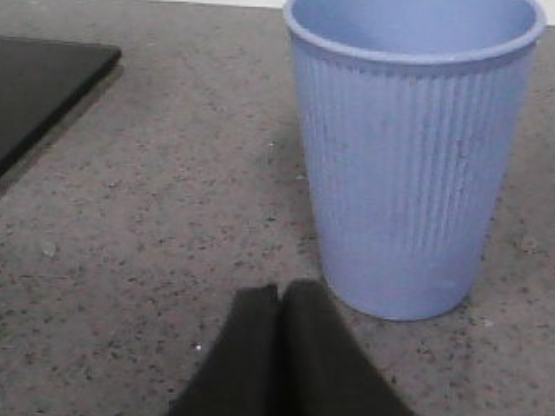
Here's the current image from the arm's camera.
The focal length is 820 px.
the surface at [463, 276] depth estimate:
28.8 centimetres.
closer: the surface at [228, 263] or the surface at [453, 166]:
The surface at [453, 166].
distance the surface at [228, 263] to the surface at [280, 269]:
2.1 centimetres.
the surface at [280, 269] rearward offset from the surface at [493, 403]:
5.7 centimetres.
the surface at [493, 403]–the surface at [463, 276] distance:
4.5 centimetres.
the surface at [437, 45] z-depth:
29.6 centimetres.
